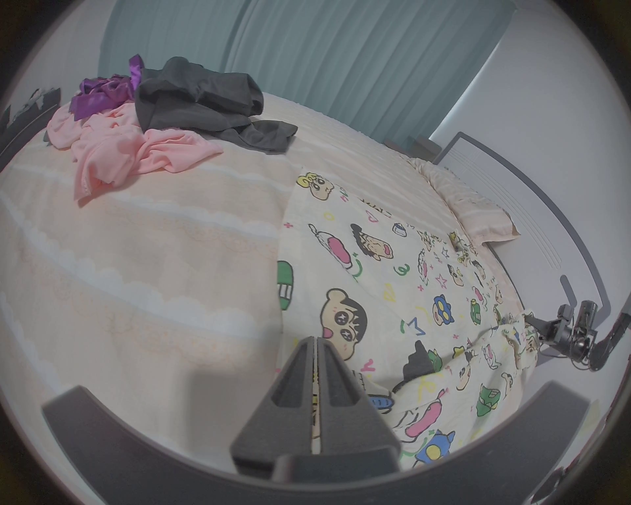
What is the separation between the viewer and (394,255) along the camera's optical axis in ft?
0.655

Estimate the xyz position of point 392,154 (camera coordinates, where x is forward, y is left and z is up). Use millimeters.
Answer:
(868, -459, 580)

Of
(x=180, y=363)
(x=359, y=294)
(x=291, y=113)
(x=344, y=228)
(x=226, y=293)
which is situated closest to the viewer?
(x=180, y=363)

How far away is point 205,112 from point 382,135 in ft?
5.196

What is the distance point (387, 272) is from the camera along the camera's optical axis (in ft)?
0.567

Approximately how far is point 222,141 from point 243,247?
0.661ft

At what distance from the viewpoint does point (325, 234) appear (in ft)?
0.544

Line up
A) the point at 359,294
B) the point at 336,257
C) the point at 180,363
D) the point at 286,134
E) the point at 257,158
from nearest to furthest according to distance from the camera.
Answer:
the point at 180,363, the point at 359,294, the point at 336,257, the point at 257,158, the point at 286,134

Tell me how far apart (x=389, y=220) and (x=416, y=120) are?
5.389 ft

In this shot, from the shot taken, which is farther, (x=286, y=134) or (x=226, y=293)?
(x=286, y=134)

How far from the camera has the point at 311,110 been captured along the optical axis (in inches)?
31.02

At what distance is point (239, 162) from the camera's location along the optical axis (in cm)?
18.8

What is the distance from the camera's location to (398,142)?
1339mm

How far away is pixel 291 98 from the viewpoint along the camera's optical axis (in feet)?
3.273

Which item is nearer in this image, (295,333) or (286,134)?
(295,333)

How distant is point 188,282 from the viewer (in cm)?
9.1

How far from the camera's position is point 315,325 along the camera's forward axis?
10.5 centimetres

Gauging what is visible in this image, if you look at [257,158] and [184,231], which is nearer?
[184,231]

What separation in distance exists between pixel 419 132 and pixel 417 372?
189.9cm

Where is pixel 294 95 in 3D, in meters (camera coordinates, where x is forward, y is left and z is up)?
(0.978, 0.145, 1.164)

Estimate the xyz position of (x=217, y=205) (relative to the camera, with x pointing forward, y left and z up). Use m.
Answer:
(0.135, 0.086, 0.042)

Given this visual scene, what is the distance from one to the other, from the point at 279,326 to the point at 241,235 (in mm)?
74

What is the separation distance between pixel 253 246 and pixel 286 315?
0.058m
